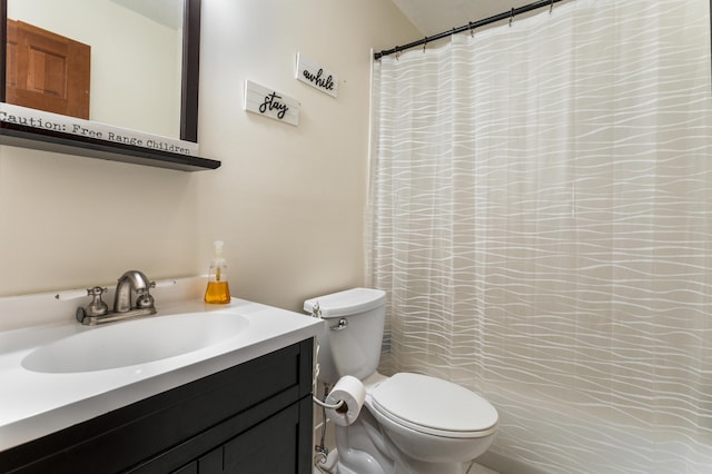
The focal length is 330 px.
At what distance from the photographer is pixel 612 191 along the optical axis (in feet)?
4.14

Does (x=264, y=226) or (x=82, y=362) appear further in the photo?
(x=264, y=226)

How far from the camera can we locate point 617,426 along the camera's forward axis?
49.9 inches

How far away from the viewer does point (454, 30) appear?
1553 mm

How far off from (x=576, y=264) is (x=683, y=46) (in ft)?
2.77

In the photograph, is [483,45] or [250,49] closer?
[250,49]

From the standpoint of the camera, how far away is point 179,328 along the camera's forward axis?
883mm

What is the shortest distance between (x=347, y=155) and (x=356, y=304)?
775 millimetres

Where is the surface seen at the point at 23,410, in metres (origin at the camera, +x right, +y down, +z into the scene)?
(-0.44, 0.23, 0.43)

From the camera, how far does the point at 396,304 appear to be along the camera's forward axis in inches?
68.5

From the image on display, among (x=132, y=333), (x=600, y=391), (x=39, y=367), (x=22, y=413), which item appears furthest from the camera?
(x=600, y=391)

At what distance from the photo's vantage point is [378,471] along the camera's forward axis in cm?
132

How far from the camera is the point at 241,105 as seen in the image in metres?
1.19

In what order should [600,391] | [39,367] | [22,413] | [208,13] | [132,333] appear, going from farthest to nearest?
[600,391]
[208,13]
[132,333]
[39,367]
[22,413]

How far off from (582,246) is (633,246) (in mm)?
158

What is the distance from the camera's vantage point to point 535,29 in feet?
4.59

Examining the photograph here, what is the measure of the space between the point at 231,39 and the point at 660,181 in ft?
5.29

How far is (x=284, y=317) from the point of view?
88 centimetres

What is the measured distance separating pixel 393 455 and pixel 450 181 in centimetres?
119

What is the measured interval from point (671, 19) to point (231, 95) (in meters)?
1.59

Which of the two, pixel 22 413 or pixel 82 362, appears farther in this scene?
pixel 82 362

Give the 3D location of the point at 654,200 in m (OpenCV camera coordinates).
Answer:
(1.09, -0.13, 1.19)

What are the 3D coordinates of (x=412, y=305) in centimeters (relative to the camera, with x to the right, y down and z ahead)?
(29, 36, 170)
